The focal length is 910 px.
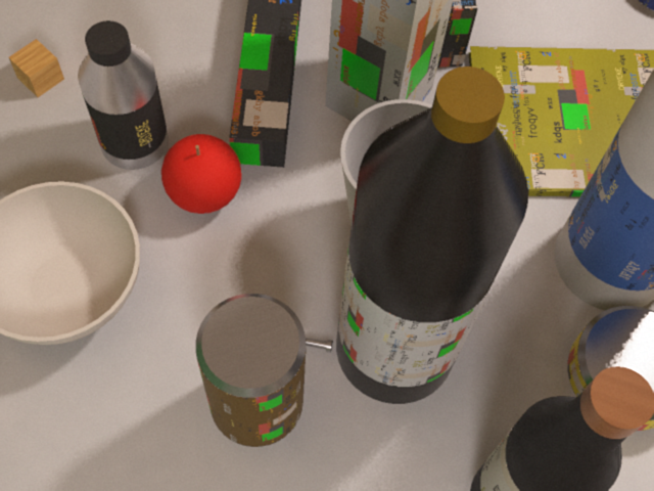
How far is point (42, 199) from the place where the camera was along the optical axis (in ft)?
2.233

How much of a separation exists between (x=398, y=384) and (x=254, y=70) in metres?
0.284

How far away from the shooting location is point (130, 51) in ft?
2.106

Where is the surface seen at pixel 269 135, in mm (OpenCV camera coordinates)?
(-45, -85, 709)

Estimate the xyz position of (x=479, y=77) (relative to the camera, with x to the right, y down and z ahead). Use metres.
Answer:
(0.067, -0.074, 0.403)

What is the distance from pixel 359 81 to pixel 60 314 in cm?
28.7

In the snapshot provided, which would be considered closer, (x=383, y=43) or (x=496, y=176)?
(x=496, y=176)

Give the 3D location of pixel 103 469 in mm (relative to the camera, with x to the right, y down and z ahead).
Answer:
(-153, 153, 627)

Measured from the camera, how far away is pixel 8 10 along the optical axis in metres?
0.803

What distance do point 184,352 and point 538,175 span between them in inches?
12.31

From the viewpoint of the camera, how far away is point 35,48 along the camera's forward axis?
2.464 feet

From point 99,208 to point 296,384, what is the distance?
0.738 feet

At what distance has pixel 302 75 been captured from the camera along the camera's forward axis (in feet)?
2.572

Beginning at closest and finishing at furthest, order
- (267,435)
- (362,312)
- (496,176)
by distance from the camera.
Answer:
(496,176)
(362,312)
(267,435)

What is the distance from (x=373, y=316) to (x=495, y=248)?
110 millimetres

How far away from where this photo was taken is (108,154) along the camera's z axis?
72.5 centimetres

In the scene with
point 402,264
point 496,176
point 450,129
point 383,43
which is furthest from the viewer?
point 383,43

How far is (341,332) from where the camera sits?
621 millimetres

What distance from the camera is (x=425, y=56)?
702mm

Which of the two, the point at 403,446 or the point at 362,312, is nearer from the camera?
the point at 362,312

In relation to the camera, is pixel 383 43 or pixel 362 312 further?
pixel 383 43

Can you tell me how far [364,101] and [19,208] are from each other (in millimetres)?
276

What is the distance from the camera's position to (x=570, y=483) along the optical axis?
0.479 m
